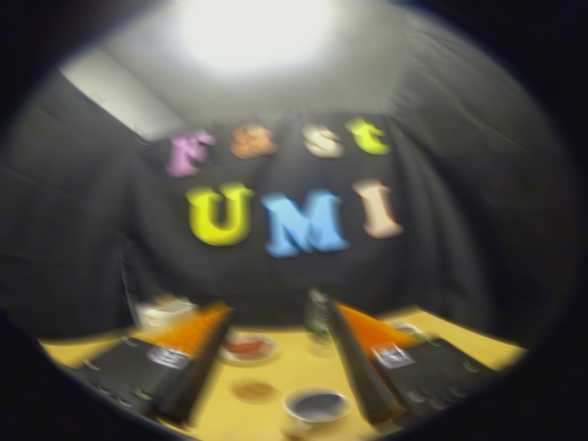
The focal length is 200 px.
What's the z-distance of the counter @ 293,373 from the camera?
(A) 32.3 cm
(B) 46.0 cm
A
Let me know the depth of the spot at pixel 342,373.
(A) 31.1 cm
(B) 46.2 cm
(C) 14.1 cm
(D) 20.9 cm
A
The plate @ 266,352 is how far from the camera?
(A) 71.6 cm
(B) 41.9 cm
B
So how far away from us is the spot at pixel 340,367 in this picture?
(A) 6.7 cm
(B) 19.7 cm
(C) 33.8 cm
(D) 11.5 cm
C
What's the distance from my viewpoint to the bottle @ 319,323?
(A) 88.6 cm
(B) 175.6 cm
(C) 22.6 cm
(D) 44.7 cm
D
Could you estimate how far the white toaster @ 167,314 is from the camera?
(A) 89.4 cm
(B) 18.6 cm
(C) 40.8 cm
C
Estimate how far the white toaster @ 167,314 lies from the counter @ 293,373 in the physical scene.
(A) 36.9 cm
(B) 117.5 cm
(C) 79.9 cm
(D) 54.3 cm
A
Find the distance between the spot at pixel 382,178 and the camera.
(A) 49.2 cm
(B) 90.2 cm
B
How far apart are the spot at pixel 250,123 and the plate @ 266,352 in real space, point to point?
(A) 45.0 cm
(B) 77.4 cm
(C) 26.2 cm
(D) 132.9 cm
D
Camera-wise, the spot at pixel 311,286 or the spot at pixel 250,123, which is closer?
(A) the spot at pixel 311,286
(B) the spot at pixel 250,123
A
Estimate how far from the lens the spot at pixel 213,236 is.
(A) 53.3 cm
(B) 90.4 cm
B
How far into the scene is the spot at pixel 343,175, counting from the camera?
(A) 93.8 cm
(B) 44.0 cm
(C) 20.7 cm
A
